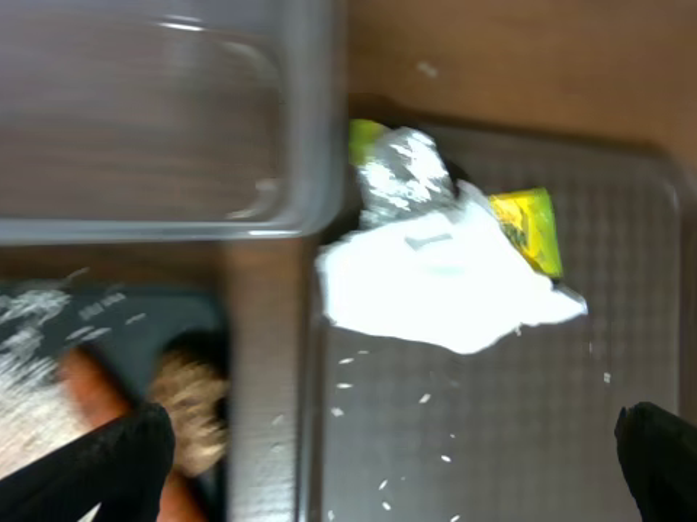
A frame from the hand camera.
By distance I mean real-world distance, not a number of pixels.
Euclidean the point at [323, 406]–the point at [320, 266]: 0.084m
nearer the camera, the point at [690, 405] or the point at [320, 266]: the point at [320, 266]
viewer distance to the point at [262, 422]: 0.279m
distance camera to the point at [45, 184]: 0.257m
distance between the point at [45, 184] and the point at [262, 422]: 0.170m
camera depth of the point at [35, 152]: 0.256m
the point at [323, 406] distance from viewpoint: 0.283m
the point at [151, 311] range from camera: 0.266m
